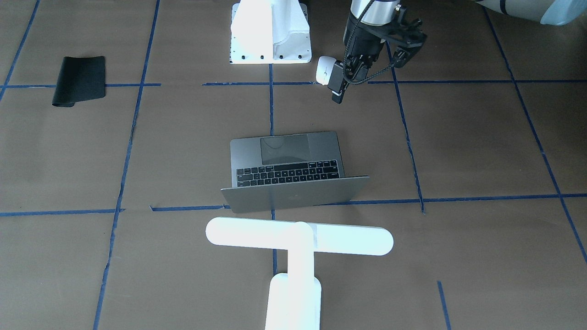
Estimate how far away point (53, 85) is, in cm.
95.5
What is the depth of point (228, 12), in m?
1.113
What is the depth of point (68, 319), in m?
0.706
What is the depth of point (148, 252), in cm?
77.5
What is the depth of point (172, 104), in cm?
94.9
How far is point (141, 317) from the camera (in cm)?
71.6
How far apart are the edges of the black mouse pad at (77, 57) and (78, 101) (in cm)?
16.1
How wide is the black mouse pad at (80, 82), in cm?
14.0
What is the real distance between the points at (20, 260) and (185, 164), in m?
0.436
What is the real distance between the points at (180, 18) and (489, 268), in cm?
120.4
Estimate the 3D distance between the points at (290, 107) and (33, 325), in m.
0.821
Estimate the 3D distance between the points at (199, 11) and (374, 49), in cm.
81.4
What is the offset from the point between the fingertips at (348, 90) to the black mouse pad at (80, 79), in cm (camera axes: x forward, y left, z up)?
29.4, 77.1, 10.7
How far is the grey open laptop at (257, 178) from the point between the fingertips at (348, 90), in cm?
34.0
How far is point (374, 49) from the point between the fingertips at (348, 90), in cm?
13.2
